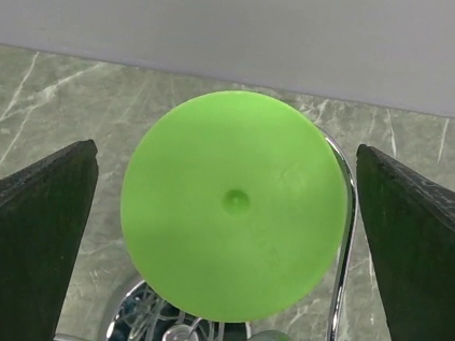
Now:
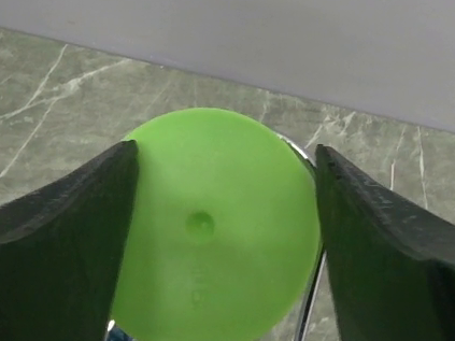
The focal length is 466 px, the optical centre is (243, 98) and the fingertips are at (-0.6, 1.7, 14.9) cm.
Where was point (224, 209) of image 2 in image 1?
[258, 186]
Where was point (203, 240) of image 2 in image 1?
[239, 214]
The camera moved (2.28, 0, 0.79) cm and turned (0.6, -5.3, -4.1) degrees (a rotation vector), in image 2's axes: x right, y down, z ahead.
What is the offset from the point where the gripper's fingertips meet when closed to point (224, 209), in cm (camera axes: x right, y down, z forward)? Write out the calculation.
Match in image 1: (258, 186)
Lens distortion: small
With the camera's turn undone = (258, 186) rotated by (-0.6, 5.3, 4.1) degrees = (295, 194)
Parallax in x = 295 − 224 = 71 px
Pixels from centre = 295 − 243 = 52 px
Depth = (focal length × move right − pixels from centre × move ahead) ÷ parallax = (466 × 2.28 − 52 × 0.79) ÷ 71 = (1062.48 − 41.08) ÷ 71 = 1021.4 ÷ 71 = 14.4 cm
Right of the camera = (x − centre x) × depth ÷ focal length = (224 − 243) × 14.4 ÷ 466 = -0.6 cm
Down from the camera = (y − centre y) × depth ÷ focal length = (209 − 98) × 14.4 ÷ 466 = 3.4 cm
Offset = (right, down, depth) − fingertips = (-0.6, 3.4, 14.4) − (-0.6, 1.7, 14.9) = (0.0, 1.7, -0.5) cm
Between the fingers? yes
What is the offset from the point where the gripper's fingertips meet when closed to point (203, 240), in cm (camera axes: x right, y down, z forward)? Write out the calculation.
Match in image 1: (239, 214)
Lens distortion: small
With the camera's turn undone = (239, 214) rotated by (-0.6, 5.3, 4.1) degrees = (274, 220)
Parallax in x = 274 − 203 = 71 px
Pixels from centre = 274 − 243 = 31 px
Depth = (focal length × move right − pixels from centre × move ahead) ÷ parallax = (466 × 2.28 − 31 × 0.79) ÷ 71 = (1062.48 − 24.49) ÷ 71 = 1037.99 ÷ 71 = 14.6 cm
Right of the camera = (x − centre x) × depth ÷ focal length = (203 − 243) × 14.6 ÷ 466 = -1.3 cm
Down from the camera = (y − centre y) × depth ÷ focal length = (240 − 98) × 14.6 ÷ 466 = 4.4 cm
Offset = (right, down, depth) − fingertips = (-1.3, 4.4, 14.6) − (-0.6, 1.7, 14.9) = (-0.7, 2.7, -0.3) cm
Between the fingers? maybe
